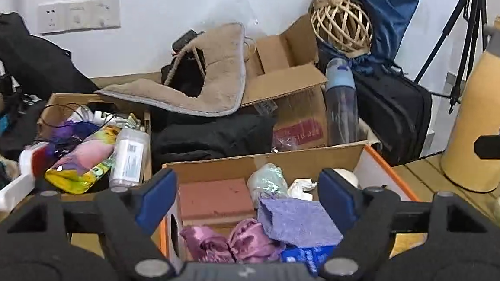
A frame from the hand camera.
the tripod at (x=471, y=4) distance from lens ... 86.7 cm
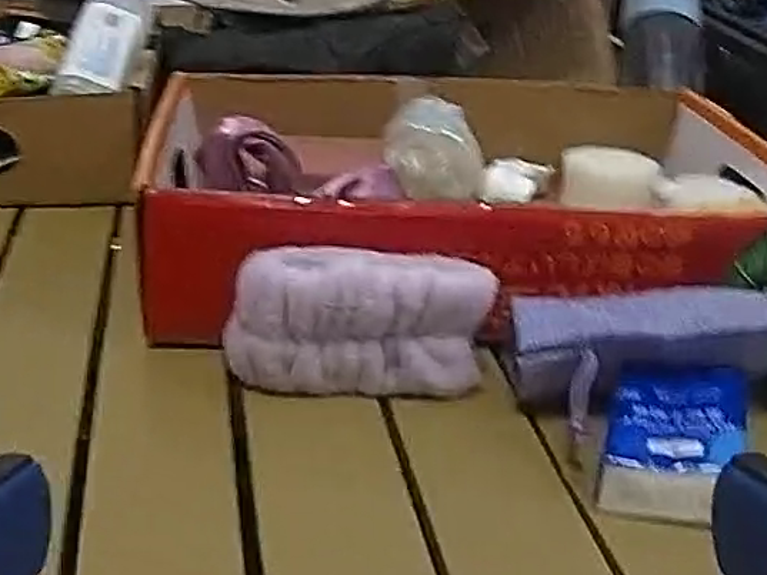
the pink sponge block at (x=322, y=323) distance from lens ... 40.1 cm
